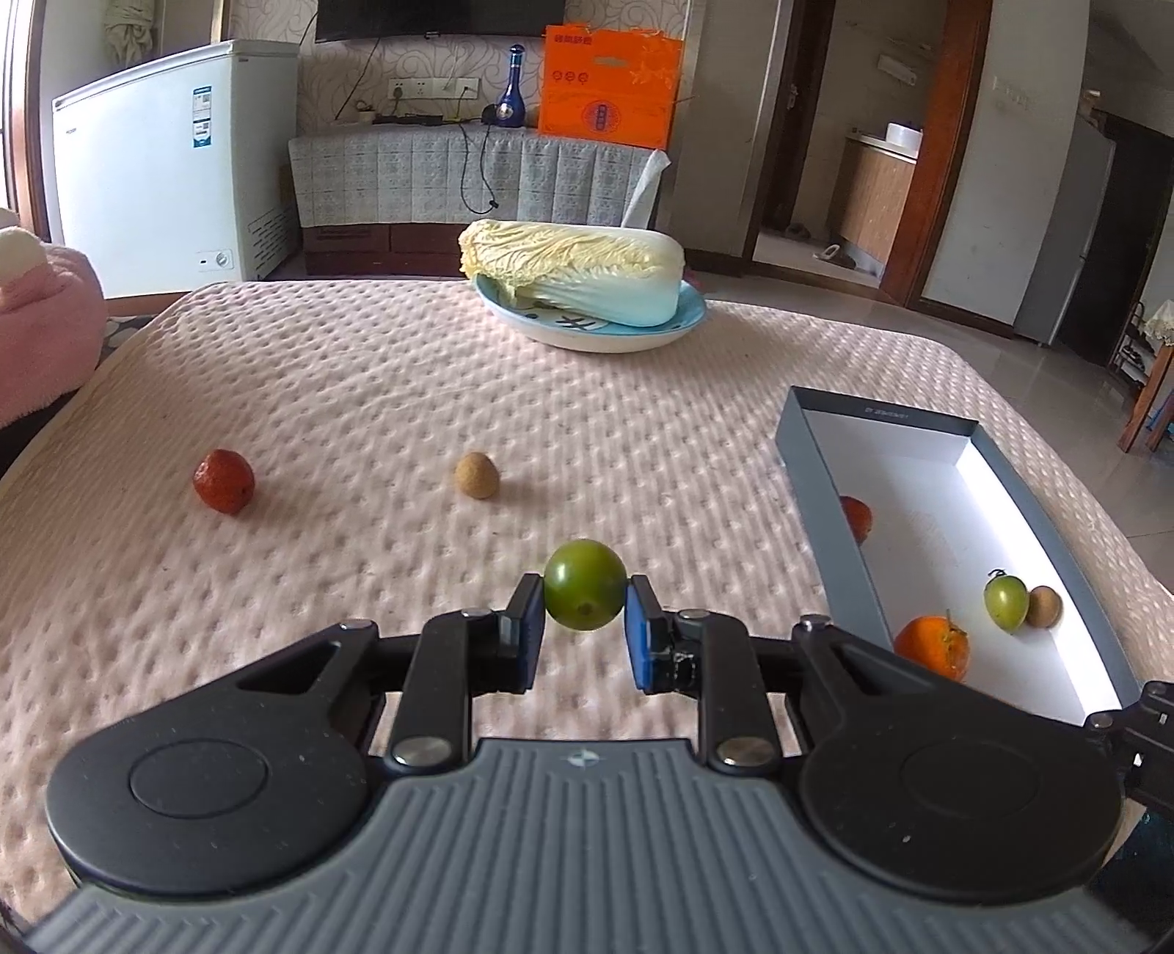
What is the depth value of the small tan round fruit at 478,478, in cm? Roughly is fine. 28 cm
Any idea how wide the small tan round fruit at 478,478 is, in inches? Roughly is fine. 1 in
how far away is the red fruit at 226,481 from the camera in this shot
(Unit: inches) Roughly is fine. 9 in
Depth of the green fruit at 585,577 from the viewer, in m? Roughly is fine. 0.14 m
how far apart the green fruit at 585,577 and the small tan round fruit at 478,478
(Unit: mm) 145 mm
